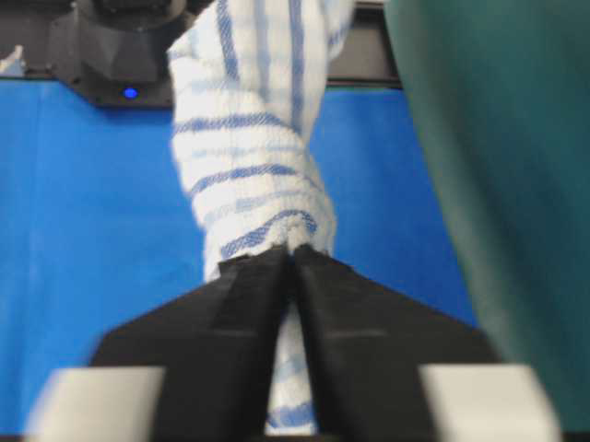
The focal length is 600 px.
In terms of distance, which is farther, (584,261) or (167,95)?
(167,95)

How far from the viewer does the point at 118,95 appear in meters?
0.635

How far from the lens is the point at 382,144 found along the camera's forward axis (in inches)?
27.05

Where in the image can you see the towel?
[253, 165]

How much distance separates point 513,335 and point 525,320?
0.070ft

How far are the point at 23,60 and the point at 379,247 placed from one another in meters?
0.438

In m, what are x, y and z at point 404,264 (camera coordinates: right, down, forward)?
(0.115, 0.036, 0.611)

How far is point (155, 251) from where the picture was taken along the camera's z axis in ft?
1.869

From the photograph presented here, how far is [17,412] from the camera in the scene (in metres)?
0.476

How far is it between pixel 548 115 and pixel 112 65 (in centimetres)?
43.1

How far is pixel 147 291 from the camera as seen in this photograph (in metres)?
0.550

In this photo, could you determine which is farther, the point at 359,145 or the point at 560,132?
the point at 359,145

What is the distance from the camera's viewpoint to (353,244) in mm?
613

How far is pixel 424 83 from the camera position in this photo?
2.286 ft

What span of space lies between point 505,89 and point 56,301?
46.0 cm

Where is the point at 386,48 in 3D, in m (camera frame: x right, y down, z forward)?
(0.122, -0.232, 0.764)

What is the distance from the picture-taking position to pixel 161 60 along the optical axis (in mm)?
640
